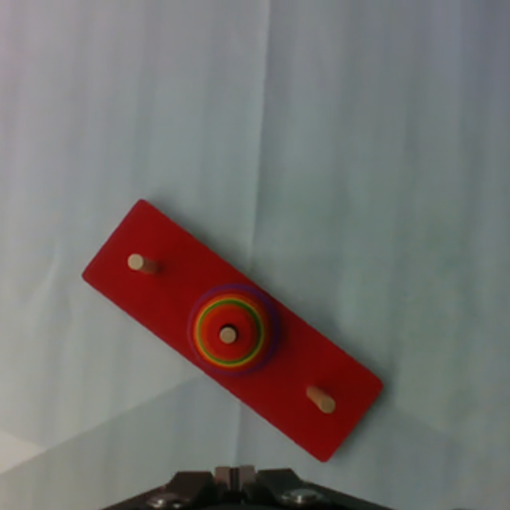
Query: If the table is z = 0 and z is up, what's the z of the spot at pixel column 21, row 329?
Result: 0.0 centimeters.
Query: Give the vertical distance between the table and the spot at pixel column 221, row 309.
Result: 5.1 centimeters.
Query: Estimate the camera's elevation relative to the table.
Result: 42.6 centimeters.
